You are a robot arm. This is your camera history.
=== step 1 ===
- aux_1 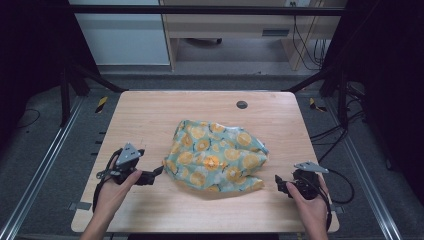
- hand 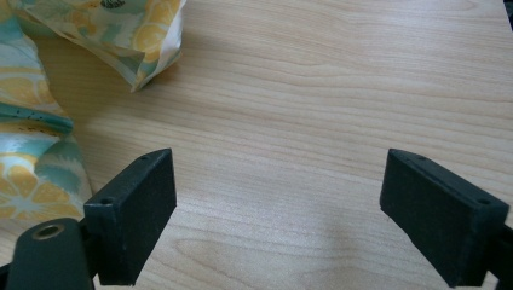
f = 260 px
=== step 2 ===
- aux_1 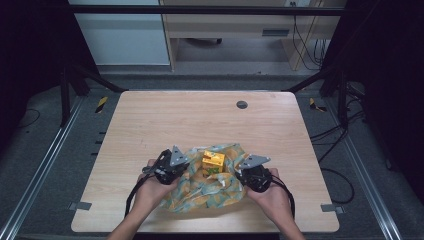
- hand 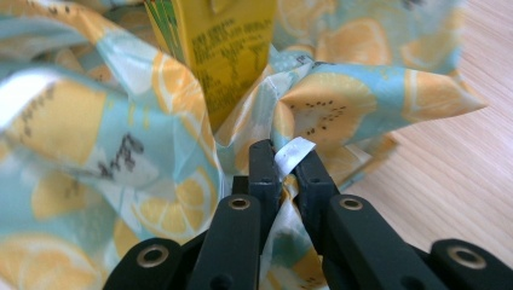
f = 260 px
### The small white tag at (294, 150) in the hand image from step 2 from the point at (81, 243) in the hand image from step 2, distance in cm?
10.5 cm

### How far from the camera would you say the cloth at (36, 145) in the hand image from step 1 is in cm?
9.5 cm

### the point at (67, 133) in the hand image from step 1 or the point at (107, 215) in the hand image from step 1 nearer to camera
The point at (107, 215) in the hand image from step 1

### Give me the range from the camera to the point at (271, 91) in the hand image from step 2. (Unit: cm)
10.5 cm

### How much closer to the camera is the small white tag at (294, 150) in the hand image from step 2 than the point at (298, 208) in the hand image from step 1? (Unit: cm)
3.8 cm

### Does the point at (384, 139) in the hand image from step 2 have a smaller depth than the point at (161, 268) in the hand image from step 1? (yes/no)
No

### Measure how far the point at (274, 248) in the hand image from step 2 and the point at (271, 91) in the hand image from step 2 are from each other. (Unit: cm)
5.9 cm

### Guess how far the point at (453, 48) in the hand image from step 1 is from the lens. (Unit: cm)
18.0 cm

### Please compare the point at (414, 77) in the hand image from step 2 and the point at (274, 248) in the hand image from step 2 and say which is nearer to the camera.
The point at (274, 248) in the hand image from step 2

